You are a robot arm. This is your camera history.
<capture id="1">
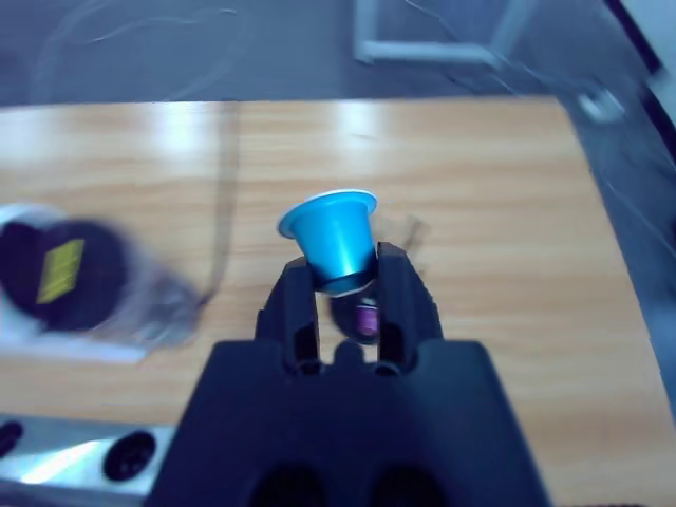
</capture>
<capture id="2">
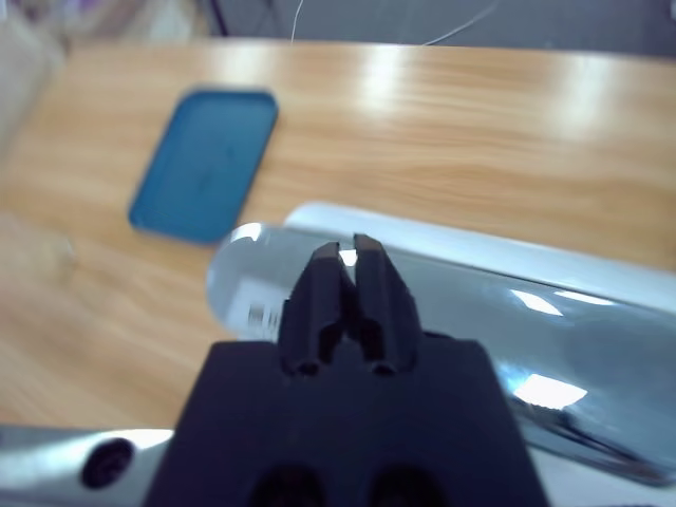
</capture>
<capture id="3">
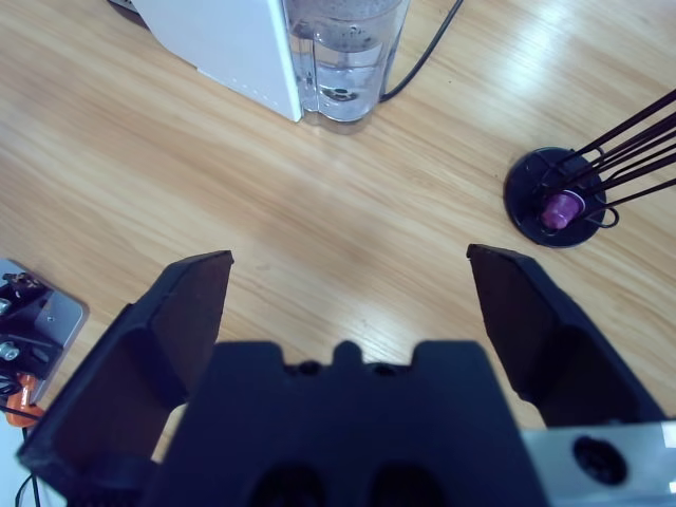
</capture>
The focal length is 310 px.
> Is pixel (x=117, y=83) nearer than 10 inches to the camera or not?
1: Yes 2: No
2
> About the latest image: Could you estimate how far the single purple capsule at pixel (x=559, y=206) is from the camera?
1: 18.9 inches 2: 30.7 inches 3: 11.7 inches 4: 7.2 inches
3
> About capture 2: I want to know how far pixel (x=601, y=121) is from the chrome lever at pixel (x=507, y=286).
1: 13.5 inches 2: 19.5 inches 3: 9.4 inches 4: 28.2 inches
1
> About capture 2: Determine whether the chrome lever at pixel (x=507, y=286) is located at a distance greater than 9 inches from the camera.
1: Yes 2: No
2
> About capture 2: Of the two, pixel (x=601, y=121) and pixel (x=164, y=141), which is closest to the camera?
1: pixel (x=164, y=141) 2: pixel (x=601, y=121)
2
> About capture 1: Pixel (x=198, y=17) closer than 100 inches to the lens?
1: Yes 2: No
1
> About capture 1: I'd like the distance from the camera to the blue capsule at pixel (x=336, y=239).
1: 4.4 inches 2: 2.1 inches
1
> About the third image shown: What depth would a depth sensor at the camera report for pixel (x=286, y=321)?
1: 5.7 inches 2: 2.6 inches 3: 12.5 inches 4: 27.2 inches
3
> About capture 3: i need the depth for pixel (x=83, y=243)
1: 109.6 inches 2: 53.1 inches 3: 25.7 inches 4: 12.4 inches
4
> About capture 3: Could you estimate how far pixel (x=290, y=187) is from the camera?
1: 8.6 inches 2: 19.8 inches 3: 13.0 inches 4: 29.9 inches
3
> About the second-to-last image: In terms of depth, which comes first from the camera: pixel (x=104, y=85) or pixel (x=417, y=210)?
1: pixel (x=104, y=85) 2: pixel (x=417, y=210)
2
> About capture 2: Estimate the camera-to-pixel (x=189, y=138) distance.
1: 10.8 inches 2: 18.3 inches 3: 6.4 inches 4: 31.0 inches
2
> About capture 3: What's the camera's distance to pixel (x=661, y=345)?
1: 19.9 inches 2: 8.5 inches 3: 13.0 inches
3
